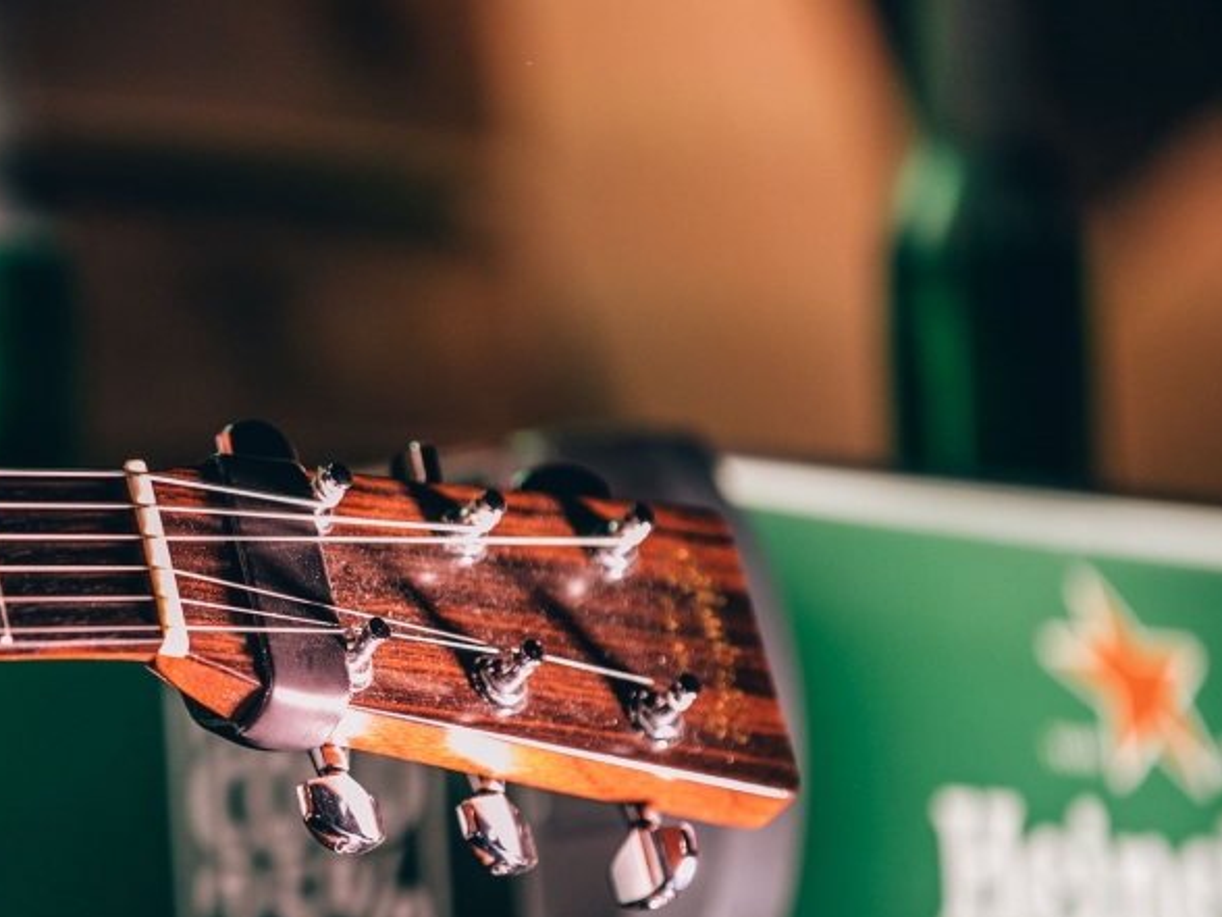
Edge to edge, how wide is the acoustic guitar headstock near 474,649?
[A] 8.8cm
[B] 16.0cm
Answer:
[A] 8.8cm
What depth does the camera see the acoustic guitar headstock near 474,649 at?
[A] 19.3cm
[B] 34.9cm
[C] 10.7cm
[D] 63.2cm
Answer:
[D] 63.2cm
